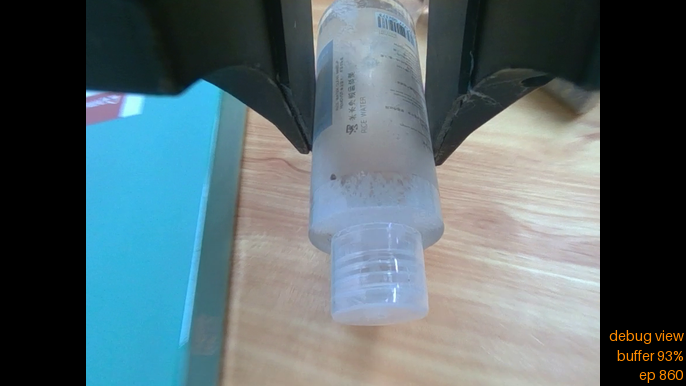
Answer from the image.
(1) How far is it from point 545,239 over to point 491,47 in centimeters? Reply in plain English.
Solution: The straight-line distance between point 545,239 and point 491,47 is 12.4 cm.
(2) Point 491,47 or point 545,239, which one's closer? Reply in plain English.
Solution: Measured from the camera, the closer of point 545,239 and point 491,47 is point 491,47.
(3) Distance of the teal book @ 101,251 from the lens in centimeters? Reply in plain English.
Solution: Seen from the camera, the teal book @ 101,251 lies at a depth of 17.3 cm.
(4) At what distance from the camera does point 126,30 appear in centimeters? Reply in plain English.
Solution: Measured from the camera, point 126,30 is 3.7 cm away.
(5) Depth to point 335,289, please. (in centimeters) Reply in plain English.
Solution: Along the camera's viewing axis, point 335,289 is 10.4 cm out.
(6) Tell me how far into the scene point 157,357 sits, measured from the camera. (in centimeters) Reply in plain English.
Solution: The distance from the camera to point 157,357 is 14.8 cm.
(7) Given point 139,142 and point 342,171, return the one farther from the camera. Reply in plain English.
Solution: Out of point 139,142 and point 342,171, the one further from the camera is point 139,142.
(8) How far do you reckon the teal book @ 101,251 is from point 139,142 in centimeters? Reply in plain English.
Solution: Taking depth into account, the teal book @ 101,251 and point 139,142 are 5.6 cm apart.
